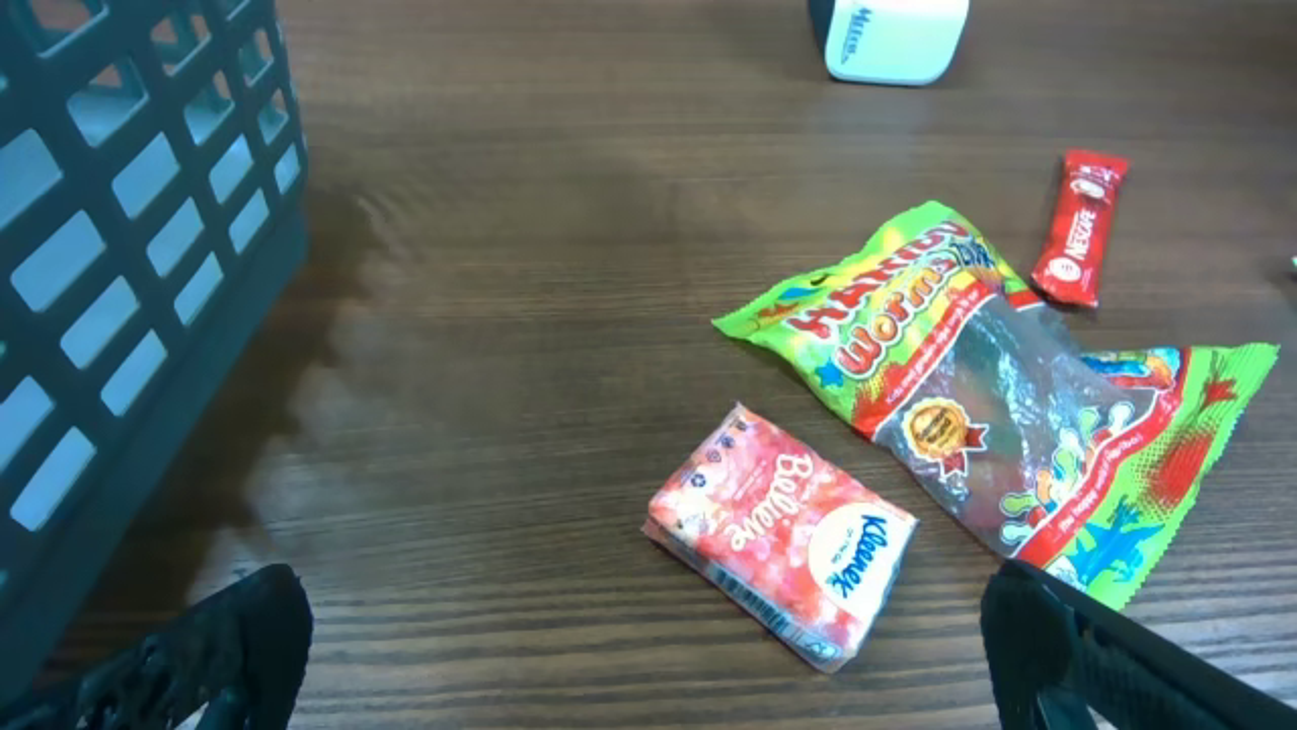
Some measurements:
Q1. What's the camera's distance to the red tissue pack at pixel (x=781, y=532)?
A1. 8.0 inches

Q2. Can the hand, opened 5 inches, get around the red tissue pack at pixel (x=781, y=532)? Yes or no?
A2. Yes

